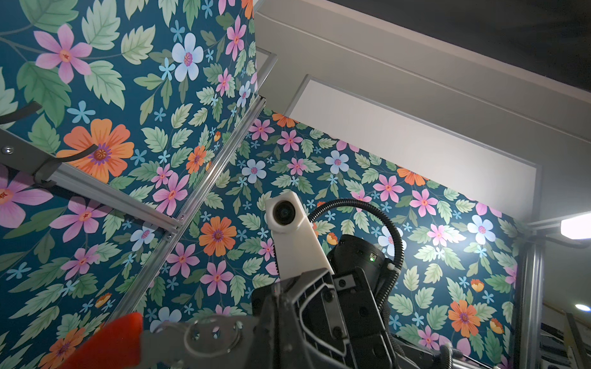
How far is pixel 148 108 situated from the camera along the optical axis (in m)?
0.394

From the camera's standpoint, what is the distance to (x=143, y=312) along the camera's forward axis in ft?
1.883

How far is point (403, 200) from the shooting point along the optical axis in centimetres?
76.0

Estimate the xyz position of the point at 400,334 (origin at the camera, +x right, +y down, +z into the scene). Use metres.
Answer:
(0.290, 0.394, 0.623)

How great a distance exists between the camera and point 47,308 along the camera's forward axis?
1.190 feet

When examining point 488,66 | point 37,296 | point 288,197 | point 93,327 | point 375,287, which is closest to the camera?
point 288,197

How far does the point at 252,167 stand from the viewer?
0.755 m

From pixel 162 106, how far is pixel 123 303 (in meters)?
0.515

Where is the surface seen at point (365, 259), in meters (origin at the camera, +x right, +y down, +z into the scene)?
(0.079, 0.081, 0.254)

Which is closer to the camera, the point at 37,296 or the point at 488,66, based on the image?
the point at 37,296

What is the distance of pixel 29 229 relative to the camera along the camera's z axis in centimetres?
28.9

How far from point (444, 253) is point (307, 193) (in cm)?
46.5

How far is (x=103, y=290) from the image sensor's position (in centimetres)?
47.8

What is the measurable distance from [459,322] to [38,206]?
98.5 centimetres

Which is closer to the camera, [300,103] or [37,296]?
[37,296]

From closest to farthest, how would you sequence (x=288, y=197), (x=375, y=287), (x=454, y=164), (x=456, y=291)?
(x=288, y=197)
(x=375, y=287)
(x=456, y=291)
(x=454, y=164)

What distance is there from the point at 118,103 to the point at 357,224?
2.214ft

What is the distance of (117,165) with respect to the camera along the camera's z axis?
1.249 ft

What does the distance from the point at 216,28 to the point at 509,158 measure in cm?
109.6

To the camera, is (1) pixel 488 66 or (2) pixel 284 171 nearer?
(2) pixel 284 171

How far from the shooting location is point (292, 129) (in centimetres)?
82.5

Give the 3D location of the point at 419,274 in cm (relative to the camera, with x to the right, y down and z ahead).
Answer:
(37.5, 25.8, 68.3)

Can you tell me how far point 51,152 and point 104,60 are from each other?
0.146 meters
